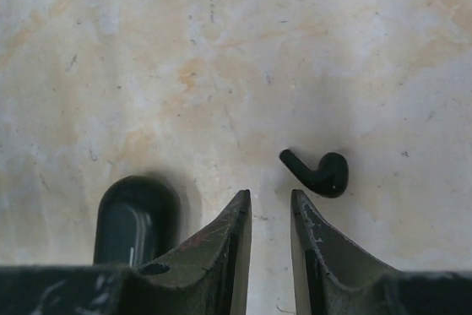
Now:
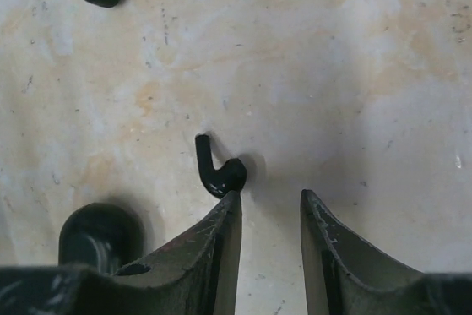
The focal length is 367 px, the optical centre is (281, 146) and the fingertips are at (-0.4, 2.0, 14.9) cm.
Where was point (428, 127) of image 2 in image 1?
[470, 98]
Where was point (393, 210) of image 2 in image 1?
[434, 180]
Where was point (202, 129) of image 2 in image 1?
[244, 103]
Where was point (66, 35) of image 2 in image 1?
[113, 15]
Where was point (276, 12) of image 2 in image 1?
out of view
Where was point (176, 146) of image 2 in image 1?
[218, 120]
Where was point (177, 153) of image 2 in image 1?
[218, 127]
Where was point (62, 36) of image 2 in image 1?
[108, 16]
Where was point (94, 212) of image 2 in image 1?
[134, 183]
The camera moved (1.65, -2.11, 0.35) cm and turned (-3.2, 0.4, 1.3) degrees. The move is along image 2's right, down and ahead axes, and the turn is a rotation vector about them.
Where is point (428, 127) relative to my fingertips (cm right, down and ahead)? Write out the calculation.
Same point in image 1: (470, 98)
Lens distortion: small
Without the rotation = (470, 98) rotated by (3.2, -0.4, -1.3) degrees = (467, 73)
Disparity in y = 73 - 127 = -54 px
Pixels from centre = 73 - 146 = -73 px
Depth = (focal length * move down - pixels from centre * move ahead) / disparity = (367 * (-2.11) - (-73) * 0.35) / (-54) = (-774.37 - (-25.55)) / (-54) = -748.82 / (-54) = 13.9 cm
Right of the camera = (x - centre x) * depth / focal length = (428 - 281) * 13.9 / 367 = 5.6 cm
Down from the camera = (y - centre y) * depth / focal length = (127 - 146) * 13.9 / 367 = -0.7 cm
From the fingertips = (right, down, depth) - fingertips = (5.6, -0.7, 13.9) - (-0.4, 2.0, 14.9) = (6.0, -2.7, -1.0) cm
Would closing now pinch that exact spot? no
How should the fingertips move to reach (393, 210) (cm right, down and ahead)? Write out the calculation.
Same point in image 1: (434, 180)
Lens distortion: small
Without the rotation = (434, 180) rotated by (3.2, -0.4, -1.3) degrees = (431, 156)
Disparity in y = 156 - 210 = -54 px
Pixels from centre = 156 - 146 = 10 px
Depth = (focal length * move down - pixels from centre * move ahead) / disparity = (367 * (-2.11) - 10 * 0.35) / (-54) = (-774.37 - 3.5) / (-54) = -777.87 / (-54) = 14.4 cm
Right of the camera = (x - centre x) * depth / focal length = (393 - 281) * 14.4 / 367 = 4.4 cm
Down from the camera = (y - centre y) * depth / focal length = (210 - 146) * 14.4 / 367 = 2.5 cm
From the fingertips = (right, down, depth) - fingertips = (4.4, 2.5, 14.4) - (-0.4, 2.0, 14.9) = (4.8, 0.5, -0.5) cm
Would closing now pinch that exact spot? maybe
